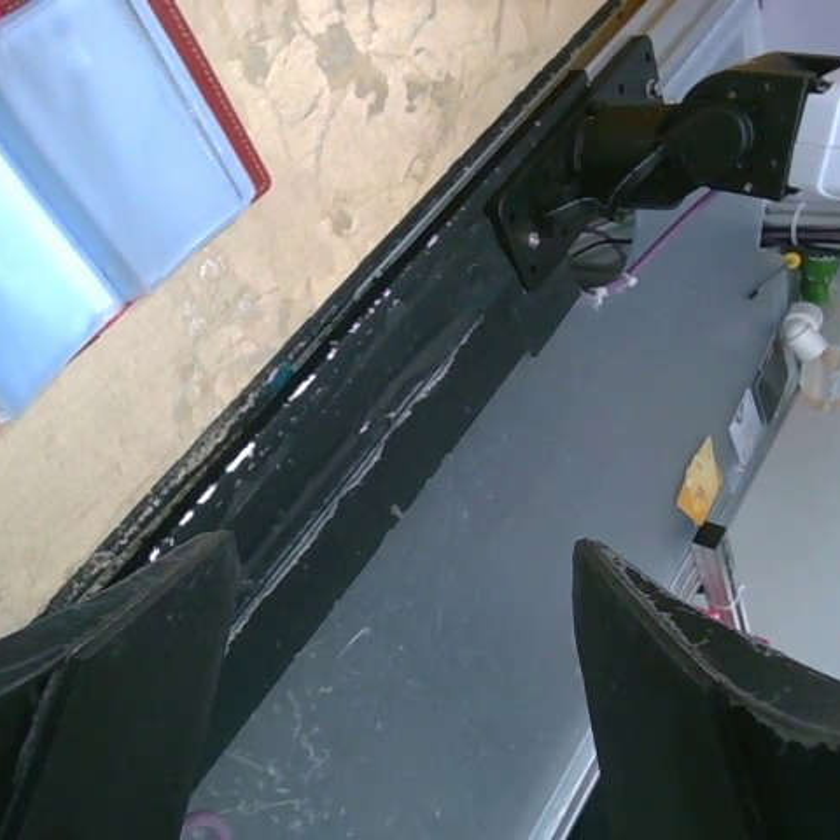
### distance camera the card holder near x=88, y=167
Answer in inches.
About 10.4 inches.

### Gripper pointing at the card holder near x=88, y=167 with under 2 inches of offset from its axis? (Y/N)
N.

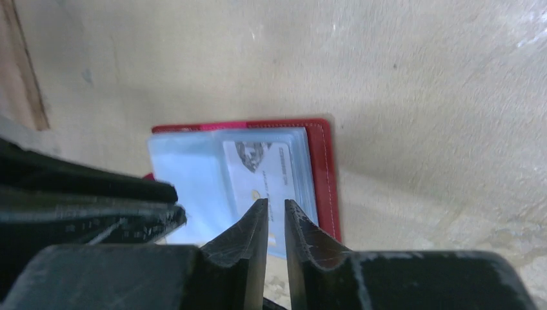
### distance camera the white credit card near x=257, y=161
Answer in inches.
About 7.4 inches.

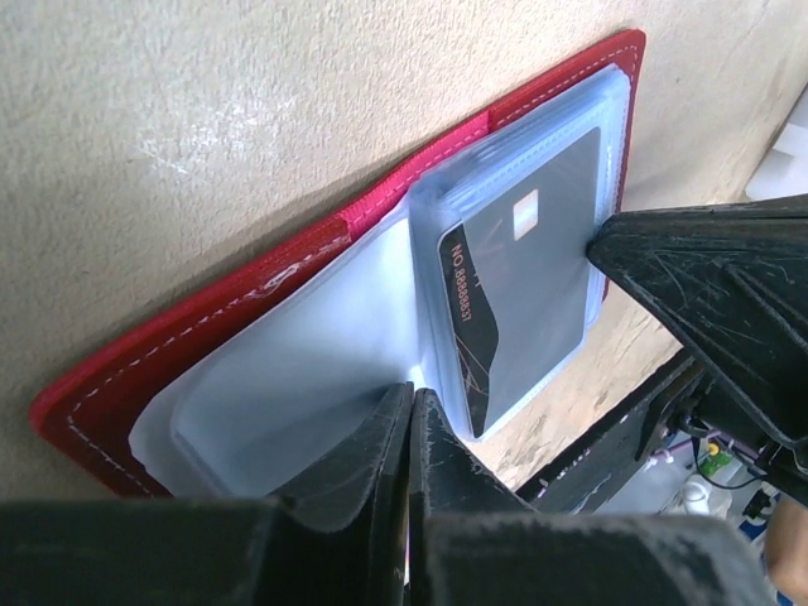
### distance camera the red cover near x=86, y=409
Answer in inches.
About 3.3 inches.

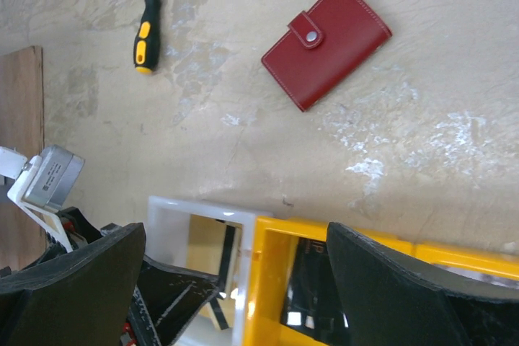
### distance camera the red cover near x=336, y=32
Answer in inches.
About 11.4 inches.

